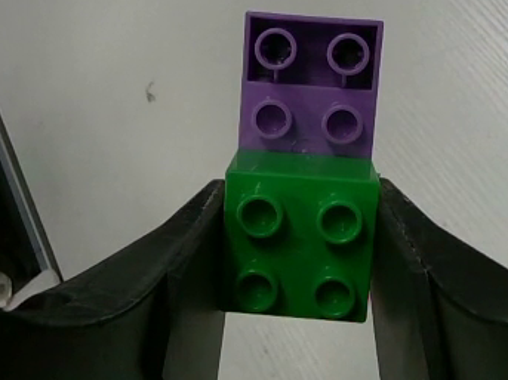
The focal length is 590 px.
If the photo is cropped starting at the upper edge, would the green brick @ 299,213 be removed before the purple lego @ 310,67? No
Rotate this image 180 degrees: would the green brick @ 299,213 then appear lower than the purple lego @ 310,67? No
